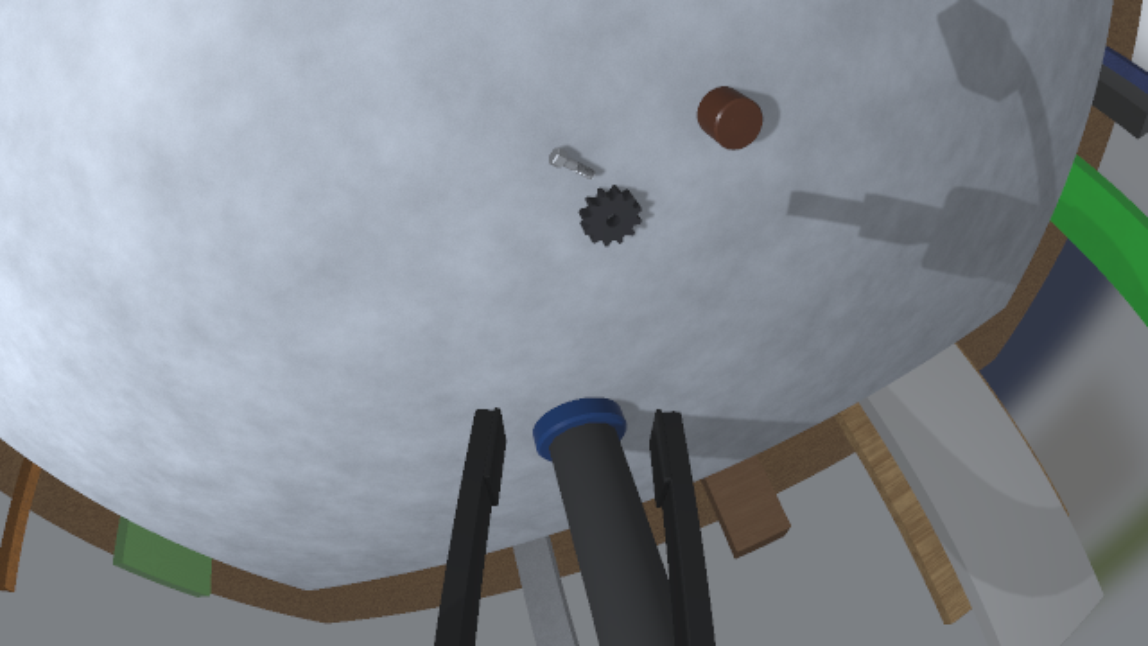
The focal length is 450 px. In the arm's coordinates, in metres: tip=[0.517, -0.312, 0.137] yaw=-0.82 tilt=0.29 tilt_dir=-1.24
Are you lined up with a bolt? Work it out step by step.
Bolt: pixel (571, 164)
Going straight down, the gripper lands at: (496, 154)
Gap right in the picture ~ 0.038 m
Gap up in the picture ~ -0.008 m
Picture right, in the arm's axes = (cos(yaw), sin(yaw)) = (cos(-0.82), sin(-0.82)) = (0.682, -0.731)
Picture up, in the arm's axes = (-sin(yaw), cos(yaw)) = (0.731, 0.682)
Move = gap right * picture right + gap up * picture up = 0.038 * (0.682, -0.731) + (-0.008) * (0.731, 0.682) = (0.020, -0.033) m
New position = tip + move = (0.517, -0.312) + (0.020, -0.033) = (0.537, -0.345) m
Distance to move = sqrt(0.020**2 + (-0.033)**2) = 0.039 m
Lined up (within 0.02 m)? 0.039 >= 0.02, so no
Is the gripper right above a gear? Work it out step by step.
Gear: pixel (607, 207)
Going straight down, the gripper lands at: (496, 154)
Gap right in the picture ~ 0.058 m
Gap up in the picture ~ -0.036 m
Picture right, in the arm's axes = (cos(yaw), sin(yaw)) = (cos(-0.82), sin(-0.82)) = (0.682, -0.731)
Picture up, in the arm's axes = (-sin(yaw), cos(yaw)) = (0.731, 0.682)
Move = gap right * picture right + gap up * picture up = 0.058 * (0.682, -0.731) + (-0.036) * (0.731, 0.682) = (0.013, -0.067) m
New position = tip + move = (0.517, -0.312) + (0.013, -0.067) = (0.530, -0.379) m
Distance to move = sqrt(0.013**2 + (-0.067)**2) = 0.068 m
Lined up (within 0.02 m)? 0.068 >= 0.02, so no
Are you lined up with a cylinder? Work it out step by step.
Cylinder: pixel (730, 117)
Going straight down, the gripper lands at: (496, 154)
Gap right in the picture ~ 0.122 m
Gap up in the picture ~ 0.022 m
Picture right, in the arm's axes = (cos(yaw), sin(yaw)) = (cos(-0.82), sin(-0.82)) = (0.682, -0.731)
Picture up, in the arm's axes = (-sin(yaw), cos(yaw)) = (0.731, 0.682)
Move = gap right * picture right + gap up * picture up = 0.122 * (0.682, -0.731) + 0.022 * (0.731, 0.682) = (0.099, -0.074) m
New position = tip + move = (0.517, -0.312) + (0.099, -0.074) = (0.616, -0.386) m
Distance to move = sqrt(0.099**2 + (-0.074)**2) = 0.124 m
Lined up (within 0.02 m)? 0.124 >= 0.02, so no
